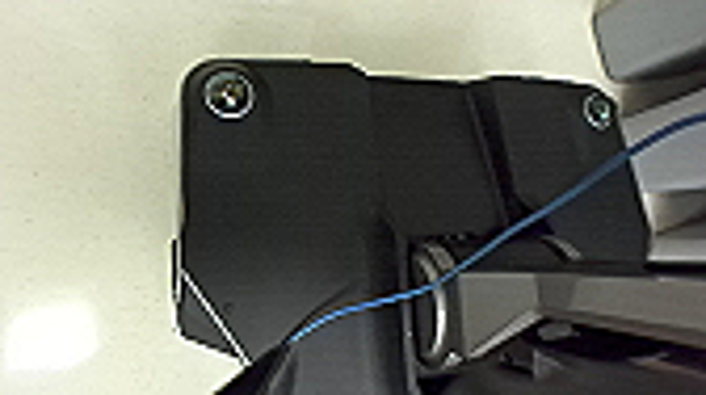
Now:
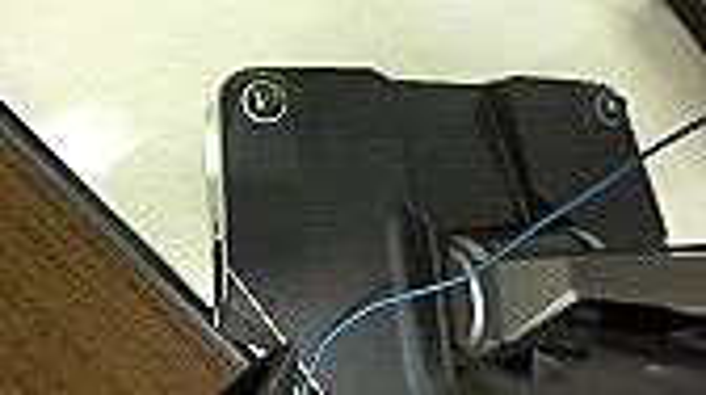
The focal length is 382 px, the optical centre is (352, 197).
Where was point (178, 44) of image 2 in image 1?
[94, 106]
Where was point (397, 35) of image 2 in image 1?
[329, 31]
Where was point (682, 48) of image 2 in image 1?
out of view
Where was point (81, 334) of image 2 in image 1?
out of view
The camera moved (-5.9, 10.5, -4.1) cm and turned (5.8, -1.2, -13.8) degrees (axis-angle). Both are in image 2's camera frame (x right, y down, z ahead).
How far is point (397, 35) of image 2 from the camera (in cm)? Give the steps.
Match in image 1: (329, 31)
Lens distortion: small
With the camera's turn undone = (329, 31) rotated by (-5.8, 1.2, 13.8) degrees = (372, 75)
Disparity in y = 75 - 35 = 40 px
Pixels from centre = 75 - 197 = -122 px
Depth = (focal length × move down - pixels from centre × move ahead) / disparity = (382 × 10.5 - (-122) × (-4.1)) / 40 = (4011 - 500.2) / 40 = 3510.8 / 40 = 87.8 cm
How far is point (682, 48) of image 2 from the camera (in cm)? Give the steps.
Match in image 1: out of view, so can't triangulate
Depth by eye ≈ 114.3 cm
